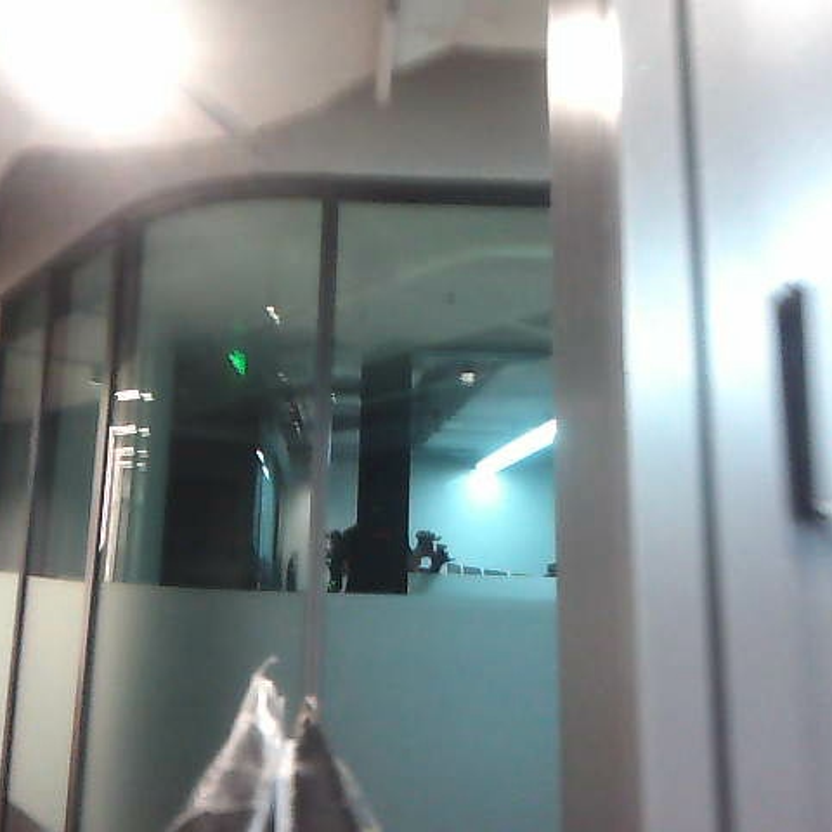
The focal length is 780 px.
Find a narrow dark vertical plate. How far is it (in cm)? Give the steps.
Position in the image: (796, 406)
Endpoints: (788, 286), (807, 523)
Apparent size = sqrt((807 - 788)^2 + (523 - 286)^2) = 238 px
Real size ≈ 8.4 cm
Distance = focal length * real size / apparent size = 780 * 8.4 / 238 = 27.5 cm
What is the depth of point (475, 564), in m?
2.517
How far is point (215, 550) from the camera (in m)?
2.648
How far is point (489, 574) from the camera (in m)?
2.502
